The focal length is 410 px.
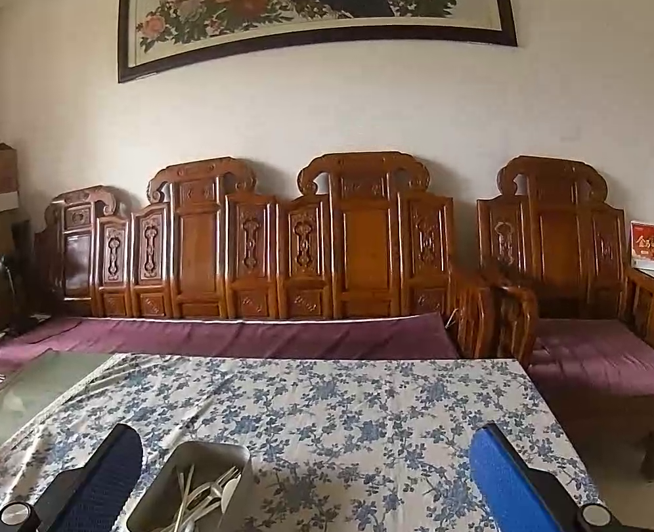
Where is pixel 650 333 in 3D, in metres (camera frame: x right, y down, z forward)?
(1.233, 0.203, 1.157)

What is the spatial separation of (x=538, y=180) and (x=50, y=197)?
2407mm

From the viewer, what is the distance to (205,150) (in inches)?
66.95

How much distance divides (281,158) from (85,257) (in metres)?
1.10

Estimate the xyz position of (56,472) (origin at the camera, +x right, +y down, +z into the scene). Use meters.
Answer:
(-0.473, 0.346, 0.519)

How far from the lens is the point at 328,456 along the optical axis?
603 mm

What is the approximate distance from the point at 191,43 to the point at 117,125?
0.54m

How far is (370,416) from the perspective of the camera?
710 millimetres

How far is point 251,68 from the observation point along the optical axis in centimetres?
160.4

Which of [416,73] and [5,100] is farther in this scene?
[5,100]

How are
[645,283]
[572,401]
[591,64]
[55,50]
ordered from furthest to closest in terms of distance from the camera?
[55,50]
[591,64]
[645,283]
[572,401]

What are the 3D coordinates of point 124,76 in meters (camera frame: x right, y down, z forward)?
(-0.967, -0.967, 1.659)

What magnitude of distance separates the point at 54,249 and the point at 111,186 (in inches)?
19.06

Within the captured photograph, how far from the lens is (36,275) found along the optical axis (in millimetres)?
1818

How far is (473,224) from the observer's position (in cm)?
158.9

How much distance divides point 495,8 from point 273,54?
3.249 ft

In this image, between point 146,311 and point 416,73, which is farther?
point 146,311

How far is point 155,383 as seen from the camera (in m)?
0.86

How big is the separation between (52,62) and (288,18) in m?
1.38

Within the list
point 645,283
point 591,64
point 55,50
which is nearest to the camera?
point 645,283

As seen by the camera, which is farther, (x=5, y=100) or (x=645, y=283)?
(x=5, y=100)

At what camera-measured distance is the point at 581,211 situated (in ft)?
4.75

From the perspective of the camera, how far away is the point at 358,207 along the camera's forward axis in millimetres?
1595
